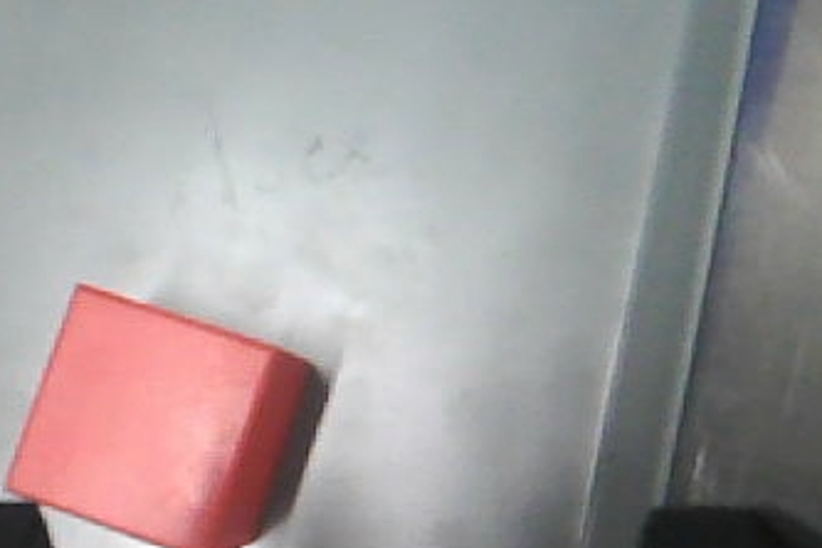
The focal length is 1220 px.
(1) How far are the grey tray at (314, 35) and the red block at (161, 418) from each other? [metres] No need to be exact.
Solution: 0.09 metres
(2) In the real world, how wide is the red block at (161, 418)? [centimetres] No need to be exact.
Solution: 4 centimetres
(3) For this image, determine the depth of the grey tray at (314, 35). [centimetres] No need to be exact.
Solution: 24 centimetres
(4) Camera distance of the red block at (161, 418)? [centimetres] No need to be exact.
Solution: 19 centimetres
